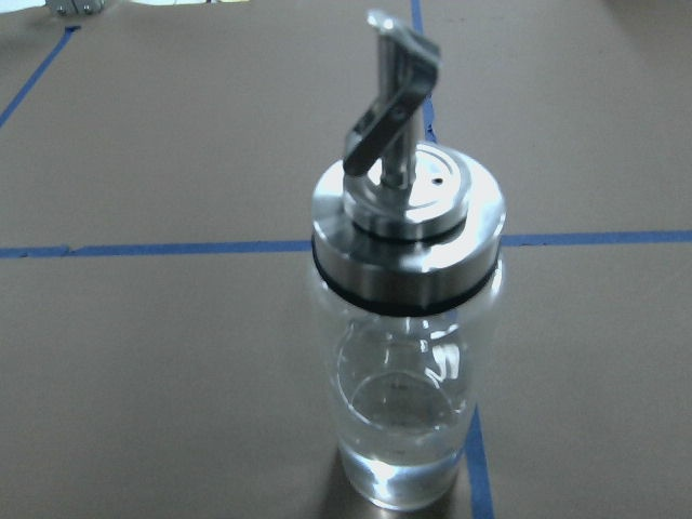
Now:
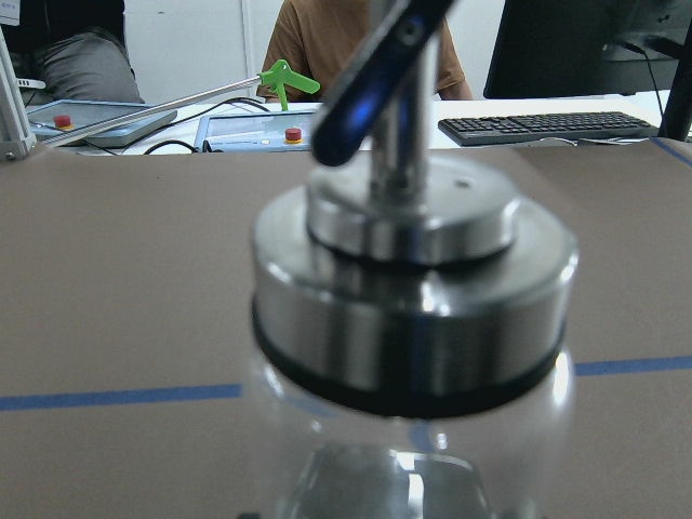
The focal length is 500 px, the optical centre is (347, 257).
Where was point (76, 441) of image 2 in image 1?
[189, 280]
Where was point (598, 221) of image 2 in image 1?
[662, 81]
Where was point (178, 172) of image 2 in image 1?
[242, 24]
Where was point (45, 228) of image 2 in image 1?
[133, 91]
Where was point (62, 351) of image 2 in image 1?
[167, 209]
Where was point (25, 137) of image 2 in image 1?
out of view
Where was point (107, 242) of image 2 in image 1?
[188, 106]
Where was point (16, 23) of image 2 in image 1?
out of view
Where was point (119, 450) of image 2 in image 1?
[221, 287]
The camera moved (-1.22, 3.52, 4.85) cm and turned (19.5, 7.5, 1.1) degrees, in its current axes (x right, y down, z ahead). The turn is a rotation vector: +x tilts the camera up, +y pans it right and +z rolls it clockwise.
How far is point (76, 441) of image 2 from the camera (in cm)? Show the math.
In image 1: (189, 280)
Lens distortion: small
With the camera's turn undone = (189, 280) rotated by (-19.5, -7.5, -1.1) degrees = (98, 471)
Disparity in y = 471 - 441 = 30 px
Pixels from centre = 471 - 257 = 214 px
Depth = (focal length * move down - pixels from centre * move ahead) / disparity = (500 * 3.52 - 214 * 4.85) / 30 = (1760 - 1037.9) / 30 = 722.1 / 30 = 24.1 cm
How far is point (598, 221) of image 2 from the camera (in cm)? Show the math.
In image 1: (662, 81)
Lens distortion: small
With the camera's turn undone = (662, 81) rotated by (-19.5, -7.5, -1.1) degrees = (561, 259)
Disparity in y = 259 - 221 = 38 px
Pixels from centre = 259 - 257 = 2 px
Depth = (focal length * move down - pixels from centre * move ahead) / disparity = (500 * 3.52 - 2 * 4.85) / 38 = (1760 - 9.7) / 38 = 1750.3 / 38 = 46.1 cm
